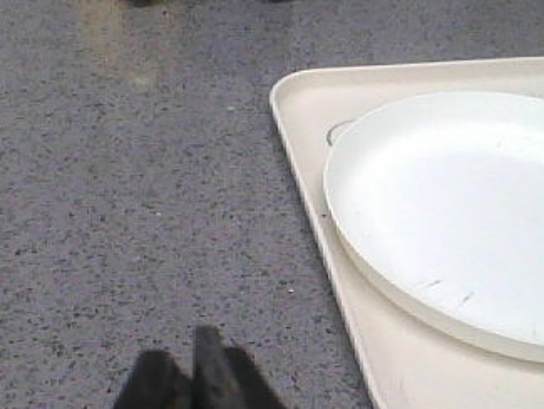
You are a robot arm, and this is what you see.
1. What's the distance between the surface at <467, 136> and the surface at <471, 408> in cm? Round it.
Approximately 18 cm
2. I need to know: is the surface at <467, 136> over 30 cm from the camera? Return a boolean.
True
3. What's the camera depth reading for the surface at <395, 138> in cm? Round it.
Approximately 45 cm
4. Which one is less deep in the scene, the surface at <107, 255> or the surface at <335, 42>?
The surface at <107, 255>
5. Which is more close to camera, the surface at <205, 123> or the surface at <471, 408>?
The surface at <471, 408>
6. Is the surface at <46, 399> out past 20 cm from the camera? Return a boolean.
True
